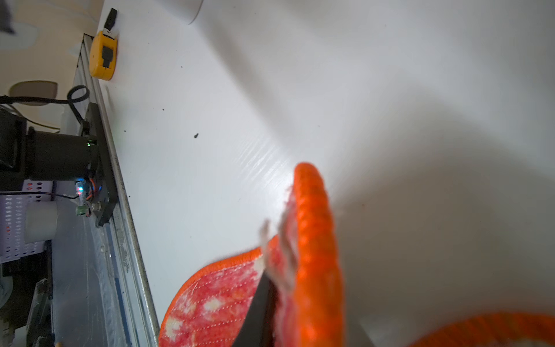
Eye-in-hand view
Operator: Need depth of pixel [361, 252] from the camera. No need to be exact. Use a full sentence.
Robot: From the lens, pixel [361, 252] is about 0.09 metres away.
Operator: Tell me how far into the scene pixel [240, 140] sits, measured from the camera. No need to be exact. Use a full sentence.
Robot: Pixel [240, 140] has a depth from the camera of 0.13 metres.
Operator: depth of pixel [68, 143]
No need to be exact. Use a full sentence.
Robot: Pixel [68, 143] sits 0.27 metres from the camera.
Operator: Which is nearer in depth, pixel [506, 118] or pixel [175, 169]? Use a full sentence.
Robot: For pixel [506, 118] versus pixel [175, 169], closer to the camera is pixel [506, 118].
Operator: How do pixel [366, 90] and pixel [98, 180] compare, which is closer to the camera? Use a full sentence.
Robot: Of pixel [366, 90] and pixel [98, 180], nearest the camera position is pixel [366, 90].
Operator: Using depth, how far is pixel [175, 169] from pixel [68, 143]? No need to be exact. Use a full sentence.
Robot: Between pixel [175, 169] and pixel [68, 143], the distance is 0.22 metres.
